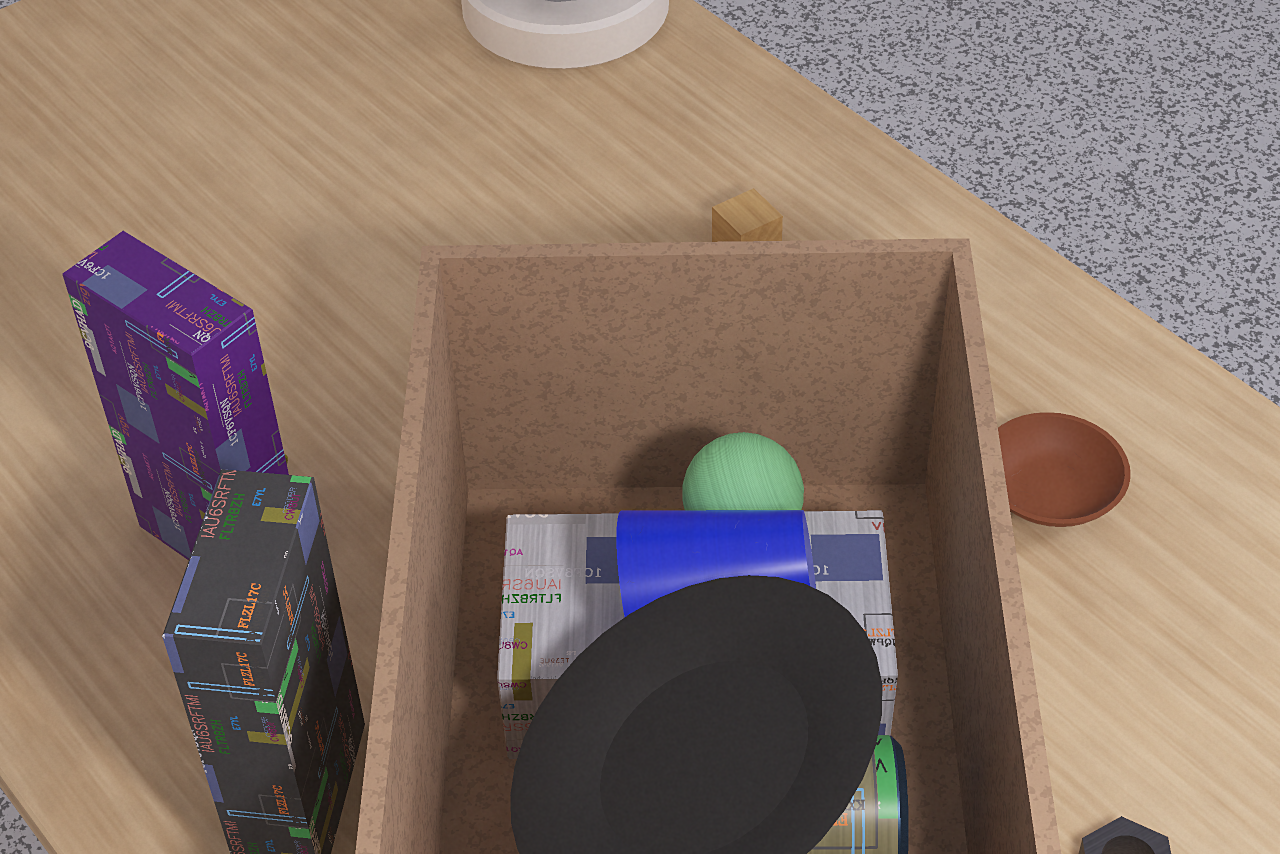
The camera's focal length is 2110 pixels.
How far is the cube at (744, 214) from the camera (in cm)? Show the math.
Real size: about 3.9 cm
Edges: (712, 215), (780, 214)
Apparent size = sqrt((780 - 712)^2 + (215 - 214)^2) = 68 px
Depth = focal length * real size / apparent size = 2110 * 3.9 / 68 = 121.0 cm
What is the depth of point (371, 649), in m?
1.057
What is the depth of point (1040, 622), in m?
1.059
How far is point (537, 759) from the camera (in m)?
0.885
